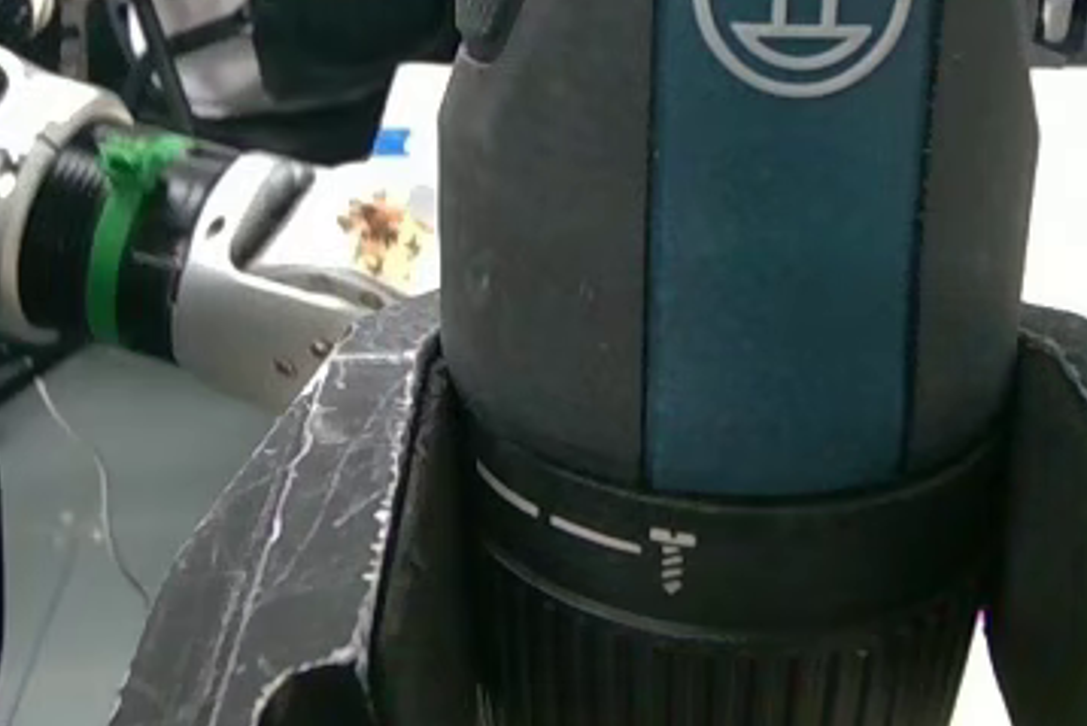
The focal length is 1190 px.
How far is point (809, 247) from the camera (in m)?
0.066
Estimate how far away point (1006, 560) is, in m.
0.080
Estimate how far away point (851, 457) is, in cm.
7.0
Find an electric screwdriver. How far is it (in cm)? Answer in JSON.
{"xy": [739, 113], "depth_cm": 6.4}
